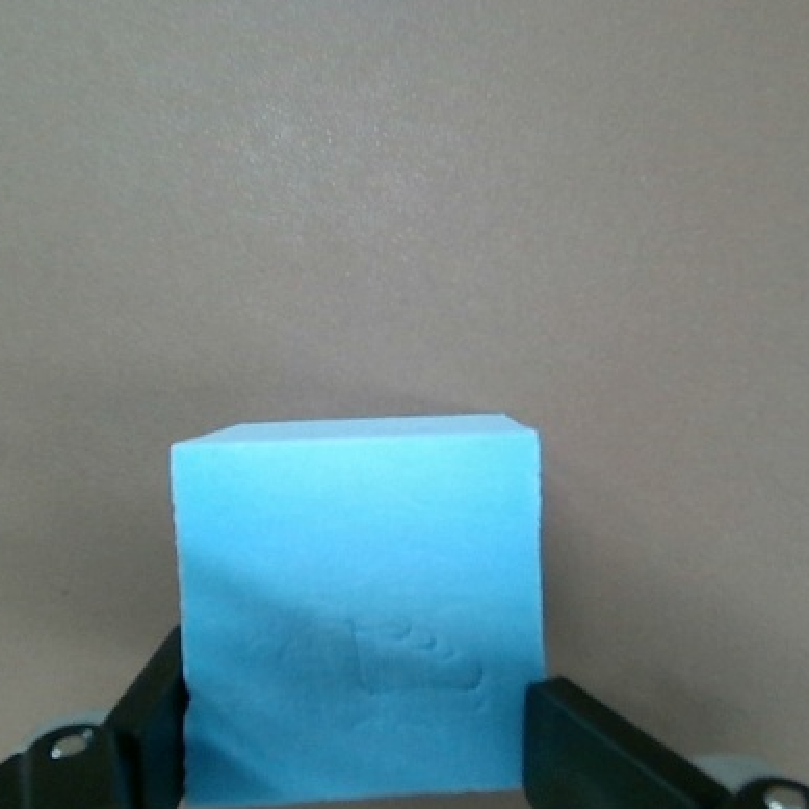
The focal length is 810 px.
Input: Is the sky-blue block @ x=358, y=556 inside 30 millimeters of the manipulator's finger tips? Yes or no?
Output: No.
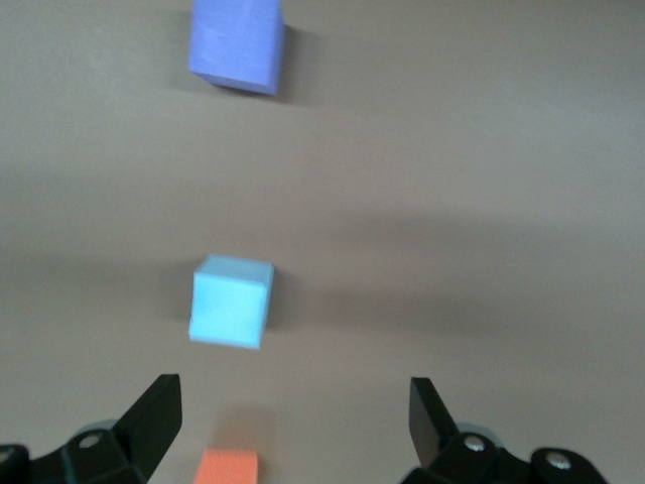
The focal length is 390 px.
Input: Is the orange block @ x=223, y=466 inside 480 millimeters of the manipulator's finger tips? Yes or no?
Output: Yes.
